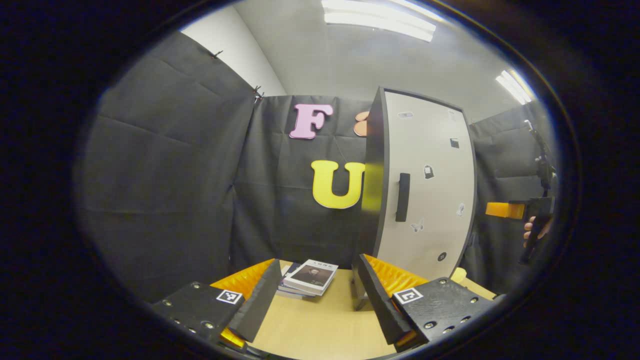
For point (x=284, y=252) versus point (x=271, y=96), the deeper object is point (x=271, y=96).
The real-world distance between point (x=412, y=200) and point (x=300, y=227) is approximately 77.5 cm.
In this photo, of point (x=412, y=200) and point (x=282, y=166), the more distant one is point (x=282, y=166).
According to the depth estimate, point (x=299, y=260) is 101.9 cm from the camera.
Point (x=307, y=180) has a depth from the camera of 109.2 cm.
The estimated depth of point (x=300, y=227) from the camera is 103.9 cm.
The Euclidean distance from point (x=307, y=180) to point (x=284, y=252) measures 61.4 cm.
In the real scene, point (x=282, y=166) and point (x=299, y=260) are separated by 78.5 cm, point to point.
